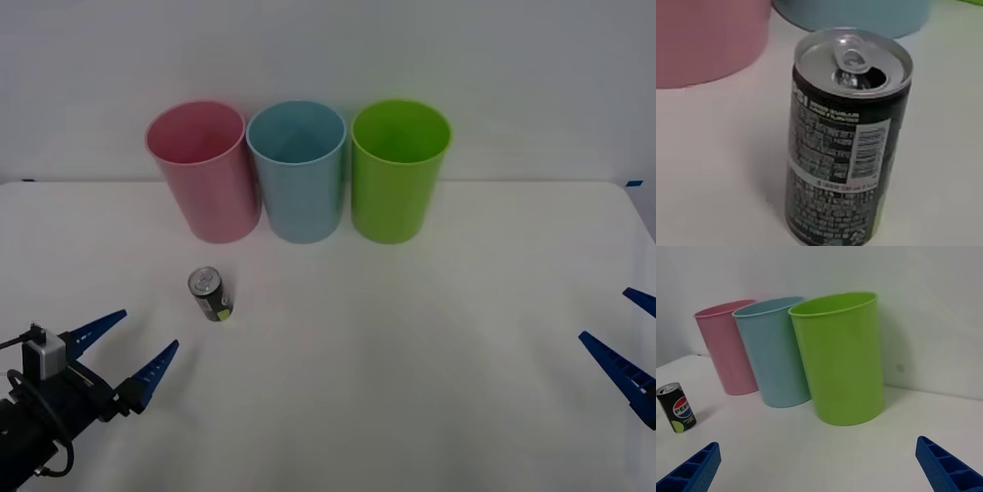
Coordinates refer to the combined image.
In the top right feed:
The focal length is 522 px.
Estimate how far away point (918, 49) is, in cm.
44.2
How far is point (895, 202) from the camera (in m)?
0.300
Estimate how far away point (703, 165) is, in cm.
31.3
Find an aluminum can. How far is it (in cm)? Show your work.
Pixel: (847, 140)
Endpoints: (789, 135), (895, 147)
Size in the image = sqrt((895 - 789)^2 + (147 - 135)^2) = 107 px
Actual size: about 4.9 cm
Distance from the camera = focal length * actual size / size in the image = 522 * 4.9 / 107 = 23.9 cm
